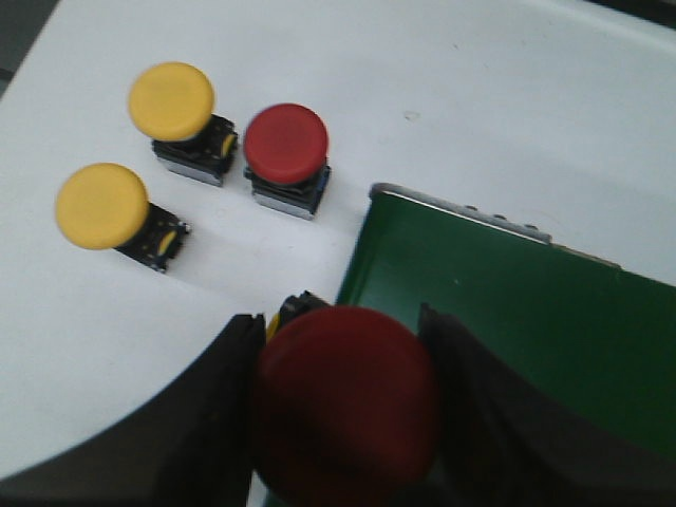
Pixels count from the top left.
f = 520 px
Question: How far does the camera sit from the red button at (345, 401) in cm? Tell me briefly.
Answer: Approximately 9.8 cm.

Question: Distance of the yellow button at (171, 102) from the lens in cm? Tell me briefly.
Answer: Approximately 23.3 cm.

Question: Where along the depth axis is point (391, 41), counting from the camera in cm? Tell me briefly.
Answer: Somewhere near 32.7 cm.

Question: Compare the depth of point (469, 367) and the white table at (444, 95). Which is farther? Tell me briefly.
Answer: The white table at (444, 95) is the farther one.

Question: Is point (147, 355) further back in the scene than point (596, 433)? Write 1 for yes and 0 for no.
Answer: 1

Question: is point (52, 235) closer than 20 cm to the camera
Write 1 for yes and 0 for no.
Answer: 0

